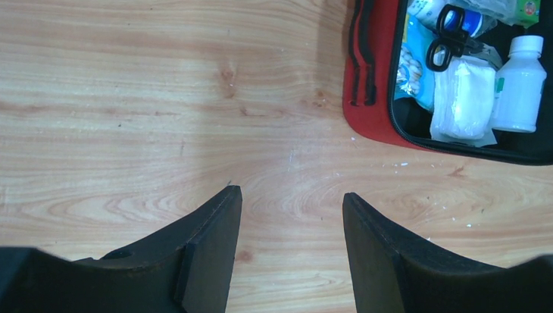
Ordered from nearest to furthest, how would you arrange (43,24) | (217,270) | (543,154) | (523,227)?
(217,270) < (43,24) < (543,154) < (523,227)

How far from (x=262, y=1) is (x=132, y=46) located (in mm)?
122

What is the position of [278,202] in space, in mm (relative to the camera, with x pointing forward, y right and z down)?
(328, 2, 46)

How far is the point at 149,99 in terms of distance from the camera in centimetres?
28.9

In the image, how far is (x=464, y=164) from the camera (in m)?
0.377

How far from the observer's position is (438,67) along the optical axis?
30.6 centimetres

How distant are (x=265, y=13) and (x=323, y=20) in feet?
0.188

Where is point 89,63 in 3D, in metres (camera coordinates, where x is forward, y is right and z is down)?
(0.275, -0.154, -0.077)

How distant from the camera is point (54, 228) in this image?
0.929 ft

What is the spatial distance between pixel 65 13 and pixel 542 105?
45.2 centimetres

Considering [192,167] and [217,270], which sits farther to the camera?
[192,167]

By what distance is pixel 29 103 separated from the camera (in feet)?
0.880

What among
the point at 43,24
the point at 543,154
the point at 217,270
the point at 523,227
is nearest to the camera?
the point at 217,270

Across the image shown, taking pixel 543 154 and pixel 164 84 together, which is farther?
pixel 543 154

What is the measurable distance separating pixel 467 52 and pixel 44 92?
0.391 metres

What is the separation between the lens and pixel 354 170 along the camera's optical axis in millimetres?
344

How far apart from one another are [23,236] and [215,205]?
0.251 meters

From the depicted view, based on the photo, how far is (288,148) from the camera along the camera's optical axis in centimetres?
32.3

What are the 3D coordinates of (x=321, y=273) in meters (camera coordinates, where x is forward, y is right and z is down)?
(0.348, 0.048, 0.126)

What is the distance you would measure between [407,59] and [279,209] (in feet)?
0.625

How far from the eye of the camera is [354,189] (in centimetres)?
34.6

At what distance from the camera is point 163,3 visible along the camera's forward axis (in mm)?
282
